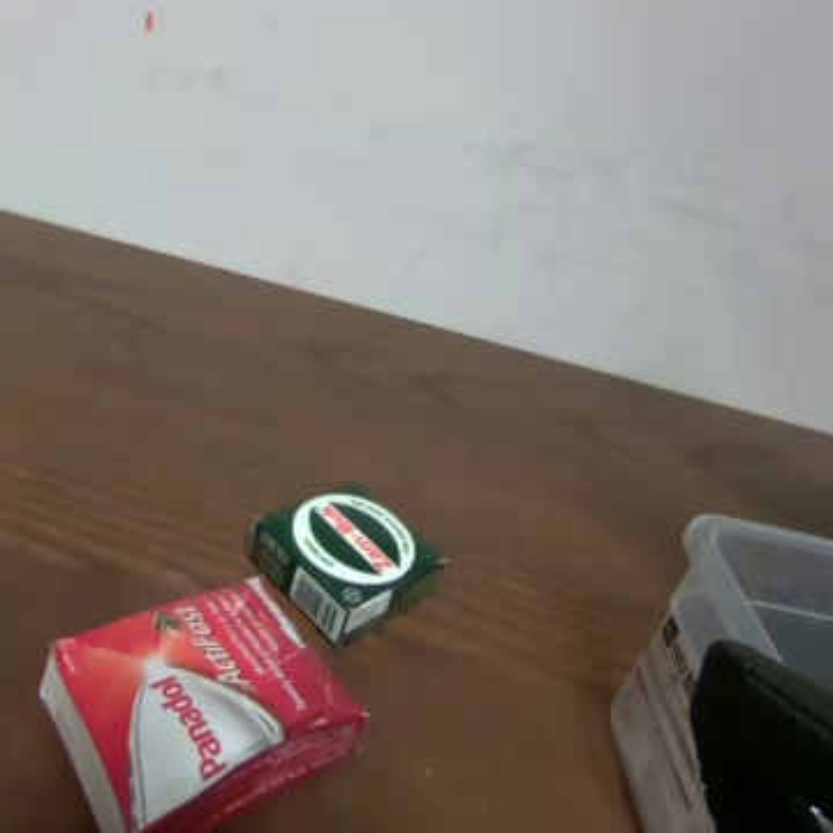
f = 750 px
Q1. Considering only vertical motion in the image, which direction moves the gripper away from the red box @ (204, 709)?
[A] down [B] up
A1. B

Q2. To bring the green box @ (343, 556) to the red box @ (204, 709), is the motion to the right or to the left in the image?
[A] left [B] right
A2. A

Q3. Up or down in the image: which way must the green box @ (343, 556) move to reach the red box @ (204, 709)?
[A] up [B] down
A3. B

